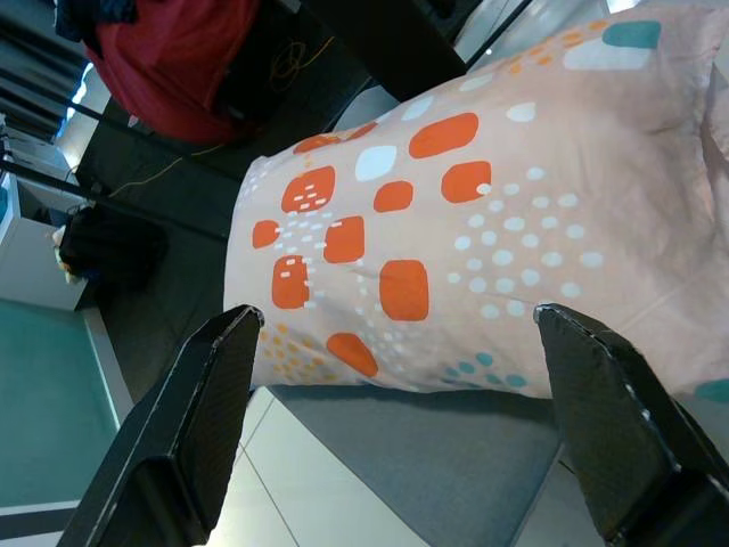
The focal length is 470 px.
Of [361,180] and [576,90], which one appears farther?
[361,180]

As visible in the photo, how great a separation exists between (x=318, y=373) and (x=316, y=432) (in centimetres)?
17.6

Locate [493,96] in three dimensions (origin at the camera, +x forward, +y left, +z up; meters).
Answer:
(0.495, -0.130, 0.183)

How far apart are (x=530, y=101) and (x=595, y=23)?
13.1cm

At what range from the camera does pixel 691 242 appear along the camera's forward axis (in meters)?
0.380

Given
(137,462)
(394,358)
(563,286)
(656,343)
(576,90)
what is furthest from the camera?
(394,358)

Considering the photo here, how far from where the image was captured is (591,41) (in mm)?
475

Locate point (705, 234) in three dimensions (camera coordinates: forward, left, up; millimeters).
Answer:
(391, -280, 30)

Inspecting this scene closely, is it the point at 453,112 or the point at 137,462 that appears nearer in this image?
the point at 137,462

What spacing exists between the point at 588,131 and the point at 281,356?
1.460ft

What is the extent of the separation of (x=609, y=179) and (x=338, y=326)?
31.5cm

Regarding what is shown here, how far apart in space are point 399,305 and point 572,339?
1.278 feet

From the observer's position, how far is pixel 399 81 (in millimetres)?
747

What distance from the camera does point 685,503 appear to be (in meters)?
0.066

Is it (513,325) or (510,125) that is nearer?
(513,325)

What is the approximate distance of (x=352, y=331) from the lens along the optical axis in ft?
1.762

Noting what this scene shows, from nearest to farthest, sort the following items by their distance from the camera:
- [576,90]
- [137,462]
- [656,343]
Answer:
[137,462] < [656,343] < [576,90]

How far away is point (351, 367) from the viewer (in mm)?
567

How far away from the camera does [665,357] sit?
343mm

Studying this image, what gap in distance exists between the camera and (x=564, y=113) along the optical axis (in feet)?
1.442

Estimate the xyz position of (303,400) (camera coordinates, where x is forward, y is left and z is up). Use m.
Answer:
(0.751, 0.105, -0.207)

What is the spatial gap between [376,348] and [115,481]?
0.465 m

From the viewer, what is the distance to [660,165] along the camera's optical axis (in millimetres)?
408
